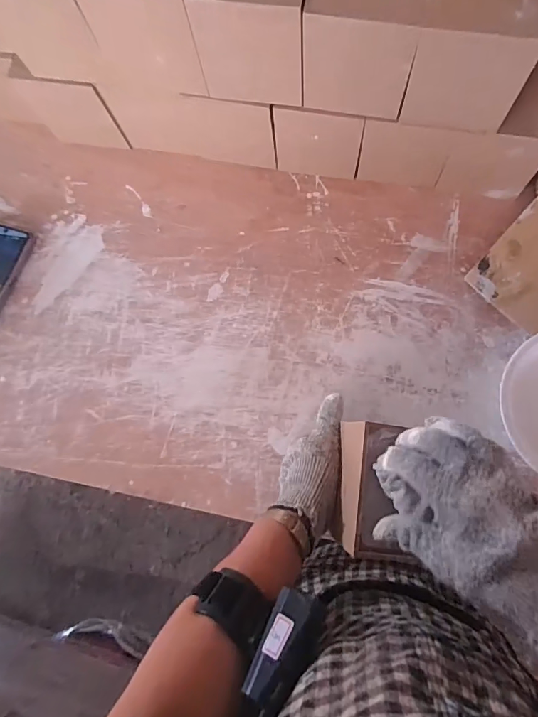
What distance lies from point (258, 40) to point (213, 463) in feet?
1.485

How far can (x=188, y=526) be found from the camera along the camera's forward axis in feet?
3.671

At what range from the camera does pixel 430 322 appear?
1.628 ft

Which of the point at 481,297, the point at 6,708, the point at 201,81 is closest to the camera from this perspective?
the point at 201,81

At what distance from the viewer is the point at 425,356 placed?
0.490 m

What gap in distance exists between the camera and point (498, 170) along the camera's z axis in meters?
0.473

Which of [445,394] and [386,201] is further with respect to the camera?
[386,201]

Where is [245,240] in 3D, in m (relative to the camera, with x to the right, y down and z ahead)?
(-0.030, -0.161, 0.546)

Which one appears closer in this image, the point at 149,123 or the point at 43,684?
the point at 149,123

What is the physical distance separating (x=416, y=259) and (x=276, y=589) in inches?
16.12

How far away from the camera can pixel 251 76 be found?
43.1cm

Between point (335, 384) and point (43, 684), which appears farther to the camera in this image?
point (43, 684)

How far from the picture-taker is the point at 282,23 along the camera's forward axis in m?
0.364

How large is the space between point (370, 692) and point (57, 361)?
0.476 m

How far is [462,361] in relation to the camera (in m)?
0.484

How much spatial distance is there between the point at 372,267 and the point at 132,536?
1045mm

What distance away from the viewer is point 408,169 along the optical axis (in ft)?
1.689

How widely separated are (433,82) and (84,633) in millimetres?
1407

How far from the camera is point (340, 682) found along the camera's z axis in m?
0.250

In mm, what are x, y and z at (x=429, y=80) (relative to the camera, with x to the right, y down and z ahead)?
(163, -283, 385)

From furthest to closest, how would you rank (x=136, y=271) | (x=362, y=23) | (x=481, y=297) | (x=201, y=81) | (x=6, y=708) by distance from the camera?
(x=6, y=708), (x=136, y=271), (x=481, y=297), (x=201, y=81), (x=362, y=23)

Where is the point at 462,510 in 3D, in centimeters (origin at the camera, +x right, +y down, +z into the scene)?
(13.1, 10.2, 27.1)

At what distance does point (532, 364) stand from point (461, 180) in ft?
0.857
